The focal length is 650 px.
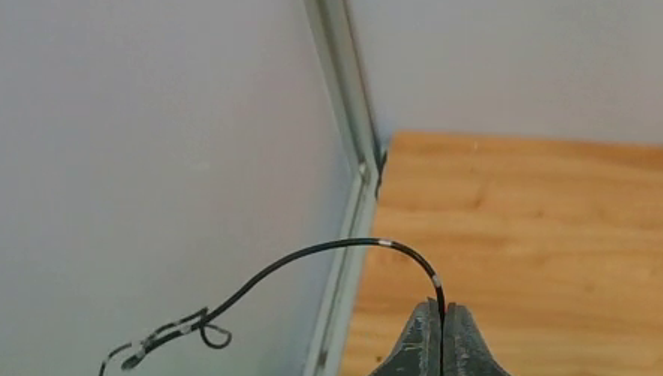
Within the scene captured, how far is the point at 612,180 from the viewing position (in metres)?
0.58

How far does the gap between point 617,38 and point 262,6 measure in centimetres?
29.0

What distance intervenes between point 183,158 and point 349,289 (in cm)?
25.4

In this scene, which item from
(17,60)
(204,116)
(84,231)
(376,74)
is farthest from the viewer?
(376,74)

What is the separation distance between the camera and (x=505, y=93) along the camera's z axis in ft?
1.98

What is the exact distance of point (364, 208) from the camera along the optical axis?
648mm

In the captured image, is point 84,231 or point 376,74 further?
point 376,74

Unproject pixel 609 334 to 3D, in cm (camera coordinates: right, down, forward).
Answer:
(22.6, 11.9, 49.1)

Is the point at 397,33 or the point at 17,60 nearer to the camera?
the point at 17,60

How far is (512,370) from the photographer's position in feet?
1.62

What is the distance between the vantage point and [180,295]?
377mm

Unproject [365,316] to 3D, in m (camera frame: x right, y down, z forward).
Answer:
(0.030, 0.110, 0.553)

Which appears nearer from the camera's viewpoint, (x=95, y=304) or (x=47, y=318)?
(x=47, y=318)

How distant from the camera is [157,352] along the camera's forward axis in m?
0.36

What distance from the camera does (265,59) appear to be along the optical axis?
470mm

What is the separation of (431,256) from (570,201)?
142 mm

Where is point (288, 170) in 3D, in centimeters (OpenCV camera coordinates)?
(-3.1, -1.3, 51.7)

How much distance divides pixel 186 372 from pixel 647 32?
1.424 ft

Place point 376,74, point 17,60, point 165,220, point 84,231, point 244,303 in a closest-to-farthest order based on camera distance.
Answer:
1. point 17,60
2. point 84,231
3. point 165,220
4. point 244,303
5. point 376,74

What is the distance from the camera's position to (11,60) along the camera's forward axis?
0.870 ft

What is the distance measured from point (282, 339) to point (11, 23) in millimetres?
317

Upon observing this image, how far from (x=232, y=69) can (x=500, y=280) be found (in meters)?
0.28

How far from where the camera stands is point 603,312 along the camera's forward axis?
0.51m
